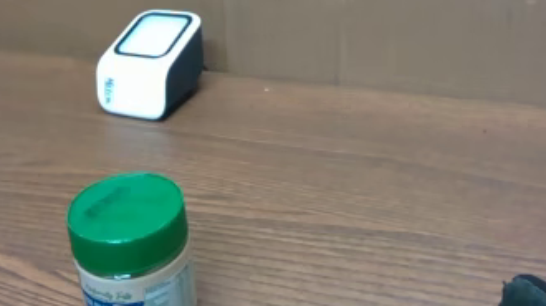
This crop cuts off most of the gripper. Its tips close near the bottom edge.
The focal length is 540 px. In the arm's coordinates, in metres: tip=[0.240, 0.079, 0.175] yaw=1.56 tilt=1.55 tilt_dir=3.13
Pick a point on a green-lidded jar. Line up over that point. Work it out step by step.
Green-lidded jar: at (126, 217)
Going straight down, the gripper lands: below the picture
Offset right in the picture ≈ -0.070 m
Offset up in the picture ≈ 0.166 m
Picture right, in the arm's axes = (cos(yaw), sin(yaw)) = (cos(1.56), sin(1.56)) = (0.011, 1.000)
Picture up, in the arm's axes = (-sin(yaw), cos(yaw)) = (-1.000, 0.011)
Move = offset right * picture right + offset up * picture up = -0.070 * (0.011, 1.000) + 0.166 * (-1.000, 0.011) = (-0.167, -0.068) m
Goal = tip + move = (0.240, 0.079) + (-0.167, -0.068) = (0.073, 0.011) m
Distance to move = sqrt((-0.167)^2 + (-0.068)^2) = 0.180 m
Lined up to begin with (within 0.02 m)? 0.180 >= 0.02, so no
